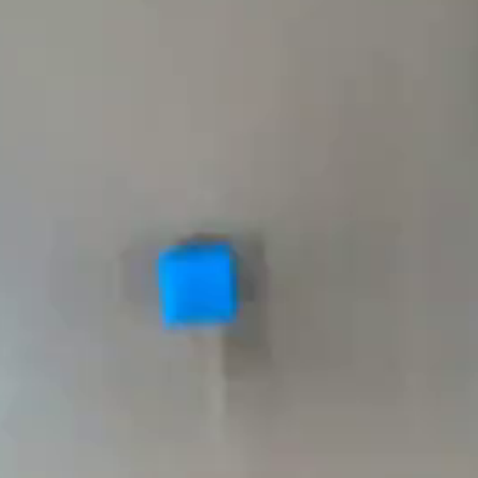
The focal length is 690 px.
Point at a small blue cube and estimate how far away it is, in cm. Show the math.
Location: (194, 272)
Edge pixels: (195, 244), (201, 325)
Size in pixels = √((201 − 195)² + (325 − 244)²) = 81 px
Actual size ≈ 2.4 cm
Distance = focal length × actual size ÷ size in pixels = 690 × 2.4 ÷ 81 = 20.4 cm
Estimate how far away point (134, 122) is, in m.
0.204
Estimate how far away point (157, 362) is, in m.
0.213
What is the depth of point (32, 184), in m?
0.206
